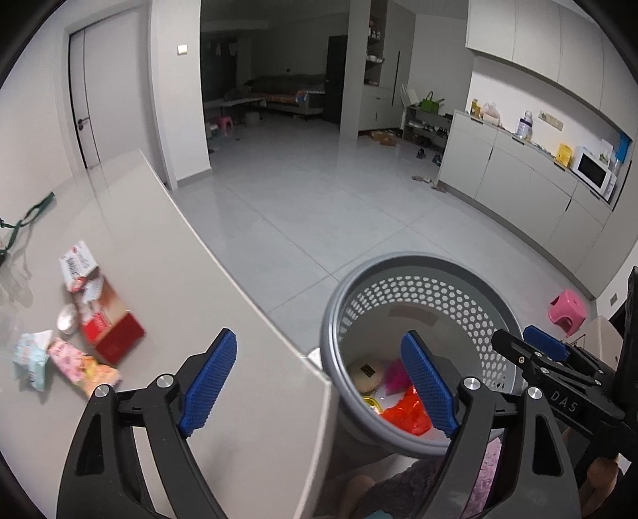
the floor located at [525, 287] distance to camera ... 1253 mm
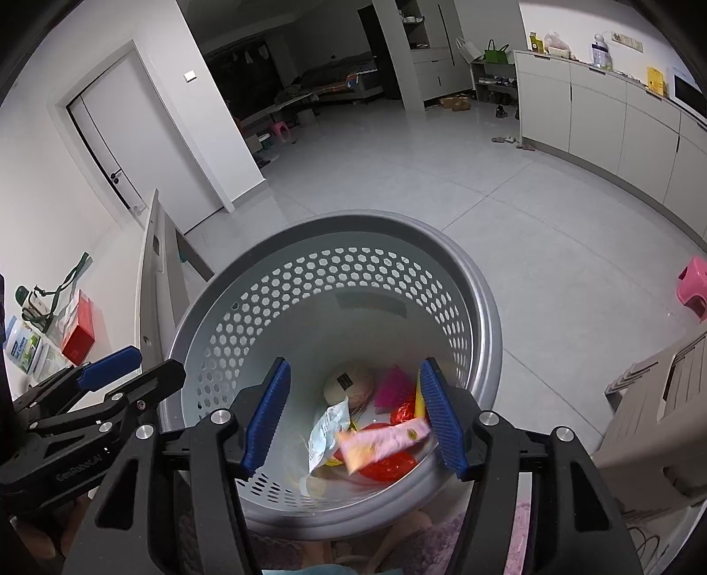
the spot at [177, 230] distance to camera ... 908 mm
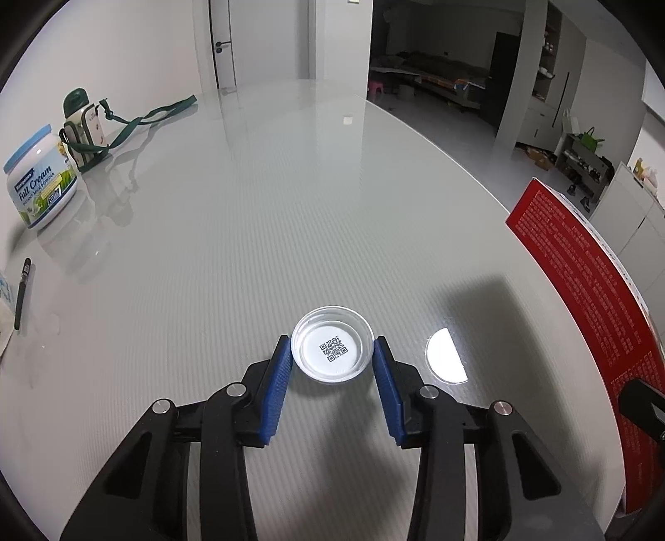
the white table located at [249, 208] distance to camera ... 201 mm
